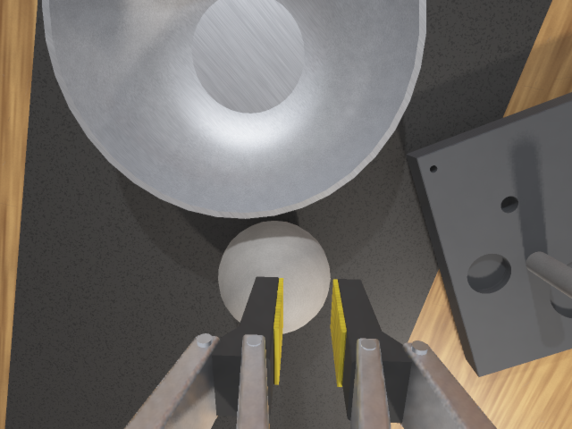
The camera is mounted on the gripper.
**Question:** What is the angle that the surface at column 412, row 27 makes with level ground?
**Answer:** 82 deg

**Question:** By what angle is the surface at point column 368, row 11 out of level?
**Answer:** 56 deg

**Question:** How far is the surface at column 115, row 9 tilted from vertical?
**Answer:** 32 deg

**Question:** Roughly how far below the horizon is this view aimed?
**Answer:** 74 deg

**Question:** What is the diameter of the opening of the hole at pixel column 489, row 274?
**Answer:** 1 inch

